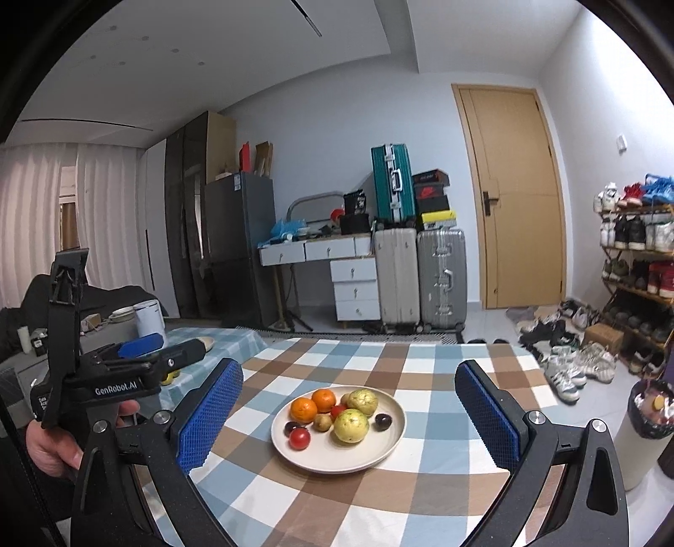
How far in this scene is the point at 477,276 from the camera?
2.203 m

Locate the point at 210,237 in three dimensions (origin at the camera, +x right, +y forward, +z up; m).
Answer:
(-1.395, 2.305, 0.549)

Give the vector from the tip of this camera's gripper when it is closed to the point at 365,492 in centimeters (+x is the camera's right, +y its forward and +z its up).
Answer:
(1.9, 10.9, -20.1)

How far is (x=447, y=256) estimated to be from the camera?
1720 mm

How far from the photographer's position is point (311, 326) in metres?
2.290

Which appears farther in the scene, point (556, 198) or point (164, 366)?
point (556, 198)

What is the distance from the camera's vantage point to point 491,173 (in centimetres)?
194.2

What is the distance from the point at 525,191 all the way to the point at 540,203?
19.1 cm

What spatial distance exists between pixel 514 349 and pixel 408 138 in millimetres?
2223

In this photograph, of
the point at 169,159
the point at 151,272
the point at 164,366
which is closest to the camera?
the point at 164,366

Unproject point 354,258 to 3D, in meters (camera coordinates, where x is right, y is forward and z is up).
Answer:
(0.040, 1.952, 0.249)

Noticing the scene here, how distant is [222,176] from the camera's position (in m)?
2.130

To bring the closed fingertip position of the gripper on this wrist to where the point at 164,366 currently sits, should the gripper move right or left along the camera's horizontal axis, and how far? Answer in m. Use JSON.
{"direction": "left", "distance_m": 0.133}

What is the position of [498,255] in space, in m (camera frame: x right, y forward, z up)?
(1.386, 2.102, 0.337)

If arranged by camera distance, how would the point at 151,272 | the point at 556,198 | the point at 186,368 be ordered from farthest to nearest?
the point at 151,272
the point at 556,198
the point at 186,368

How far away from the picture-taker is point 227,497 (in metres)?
0.218

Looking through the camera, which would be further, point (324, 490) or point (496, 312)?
point (496, 312)

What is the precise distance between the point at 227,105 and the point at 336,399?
353.2 centimetres

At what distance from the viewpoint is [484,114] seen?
5.913ft

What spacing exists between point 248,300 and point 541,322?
94.30 inches

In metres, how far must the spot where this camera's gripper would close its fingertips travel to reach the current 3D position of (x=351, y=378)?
0.419

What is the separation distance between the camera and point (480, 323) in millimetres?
1926

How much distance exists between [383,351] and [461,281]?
1.334 m

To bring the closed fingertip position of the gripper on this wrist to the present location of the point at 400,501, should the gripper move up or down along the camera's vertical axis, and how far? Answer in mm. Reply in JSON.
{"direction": "down", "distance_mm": 201}

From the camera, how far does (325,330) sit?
215.7 cm

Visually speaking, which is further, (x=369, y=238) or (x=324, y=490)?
(x=369, y=238)

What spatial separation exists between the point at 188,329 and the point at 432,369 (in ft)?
4.347
